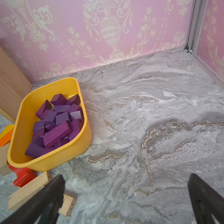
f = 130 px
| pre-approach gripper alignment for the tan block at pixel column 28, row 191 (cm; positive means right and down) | (-18.6, 15.2) |
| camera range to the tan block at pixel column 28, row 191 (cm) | 24.2 |
